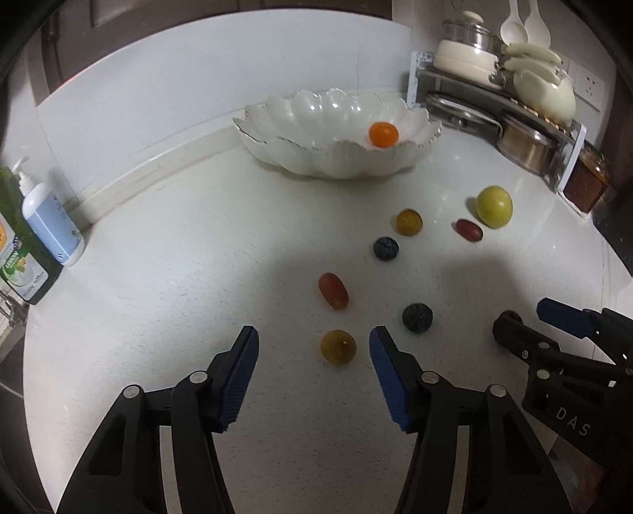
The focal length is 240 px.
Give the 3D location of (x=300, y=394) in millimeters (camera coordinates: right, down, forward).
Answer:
(-9, 81, 142)

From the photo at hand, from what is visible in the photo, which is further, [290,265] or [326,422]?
[290,265]

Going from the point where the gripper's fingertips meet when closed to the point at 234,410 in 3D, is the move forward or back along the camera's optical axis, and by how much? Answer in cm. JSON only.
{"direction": "back", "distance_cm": 6.0}

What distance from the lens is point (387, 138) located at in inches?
12.05

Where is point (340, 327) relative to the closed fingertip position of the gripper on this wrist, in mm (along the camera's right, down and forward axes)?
(19, 7, 39)

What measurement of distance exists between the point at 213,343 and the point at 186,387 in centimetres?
10.7

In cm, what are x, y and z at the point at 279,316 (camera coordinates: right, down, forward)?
(-2.6, 3.5, 17.7)

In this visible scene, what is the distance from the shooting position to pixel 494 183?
0.29 m

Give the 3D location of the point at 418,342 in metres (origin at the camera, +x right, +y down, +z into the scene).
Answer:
(0.074, 0.053, 0.158)

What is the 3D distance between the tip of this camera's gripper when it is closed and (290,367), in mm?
42

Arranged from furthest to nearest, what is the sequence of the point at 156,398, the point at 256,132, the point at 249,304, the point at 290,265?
the point at 256,132 > the point at 290,265 > the point at 249,304 > the point at 156,398

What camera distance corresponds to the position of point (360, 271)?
0.651ft

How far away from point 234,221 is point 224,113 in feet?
0.77

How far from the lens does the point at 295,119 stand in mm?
363

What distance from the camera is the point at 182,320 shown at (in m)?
0.18

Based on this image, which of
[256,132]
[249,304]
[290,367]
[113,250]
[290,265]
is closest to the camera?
[290,367]

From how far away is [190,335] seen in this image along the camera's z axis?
0.553ft

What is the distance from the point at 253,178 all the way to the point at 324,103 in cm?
22.0

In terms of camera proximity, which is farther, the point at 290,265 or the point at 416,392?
the point at 290,265

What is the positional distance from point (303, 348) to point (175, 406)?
11.2 centimetres

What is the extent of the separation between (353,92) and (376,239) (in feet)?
1.34

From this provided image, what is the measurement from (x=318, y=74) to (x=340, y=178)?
290 millimetres

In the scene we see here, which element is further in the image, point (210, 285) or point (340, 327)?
point (210, 285)

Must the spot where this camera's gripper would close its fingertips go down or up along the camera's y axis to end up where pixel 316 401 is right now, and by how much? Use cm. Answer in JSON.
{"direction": "down", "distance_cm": 4.9}

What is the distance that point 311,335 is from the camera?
0.17 m

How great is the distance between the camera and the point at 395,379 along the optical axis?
0.245ft

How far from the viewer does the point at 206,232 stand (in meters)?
0.24
